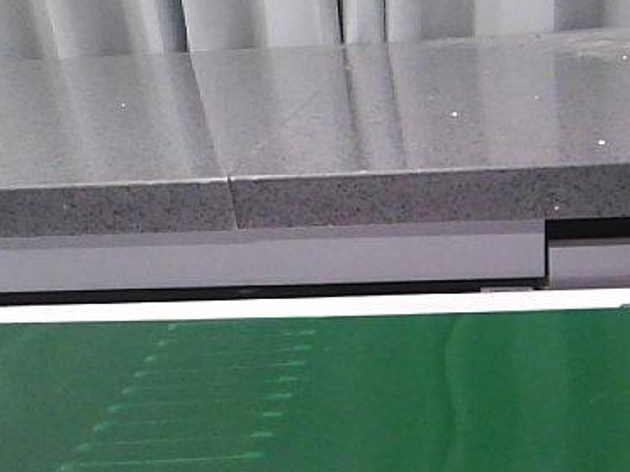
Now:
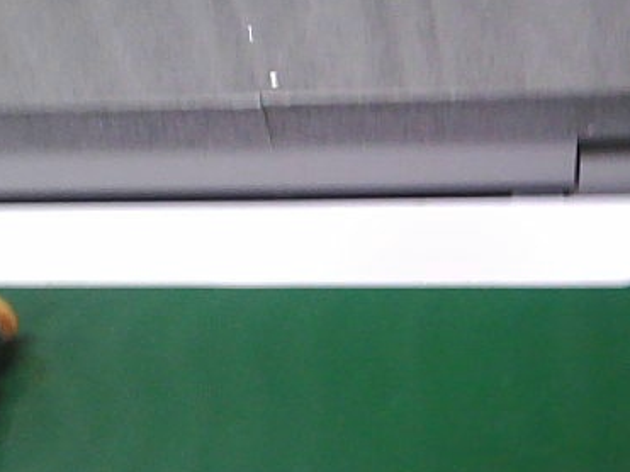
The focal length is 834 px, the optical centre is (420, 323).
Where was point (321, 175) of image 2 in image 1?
[287, 265]
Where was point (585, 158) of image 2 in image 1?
[553, 249]
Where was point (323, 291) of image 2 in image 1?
[273, 323]
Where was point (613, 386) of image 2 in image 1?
[587, 390]
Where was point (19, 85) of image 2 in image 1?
out of view
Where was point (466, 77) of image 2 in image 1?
[433, 163]
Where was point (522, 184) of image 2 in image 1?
[491, 280]
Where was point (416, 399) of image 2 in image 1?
[366, 407]
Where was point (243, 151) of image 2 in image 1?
[208, 240]
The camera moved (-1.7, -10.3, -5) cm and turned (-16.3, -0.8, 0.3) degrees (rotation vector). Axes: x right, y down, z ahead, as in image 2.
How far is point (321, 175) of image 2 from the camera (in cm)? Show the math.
In image 1: (287, 265)
Lens distortion: small
With the camera's turn undone = (287, 265) rotated by (16.3, 0.8, -0.3) degrees = (290, 16)
Shift in y = 16 − 175 = -159 px
Pixels from centre = 16 − 323 = -307 px
Depth = (focal length × move down − pixels from centre × move ahead) / shift = (834 × (-10.3) − (-307) × (-5)) / (-159) = (-8590.2 − 1535) / (-159) = -10125.2 / (-159) = 63.7 cm
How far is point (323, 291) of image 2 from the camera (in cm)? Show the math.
In image 1: (273, 323)
Lens distortion: small
With the camera's turn undone = (273, 323) rotated by (16.3, 0.8, -0.3) degrees = (279, 80)
Shift in y = 80 − 291 = -211 px
Pixels from centre = 80 − 323 = -243 px
Depth = (focal length × move down − pixels from centre × move ahead) / shift = (834 × (-10.3) − (-243) × (-5)) / (-211) = (-8590.2 − 1215) / (-211) = -9805.2 / (-211) = 46.5 cm
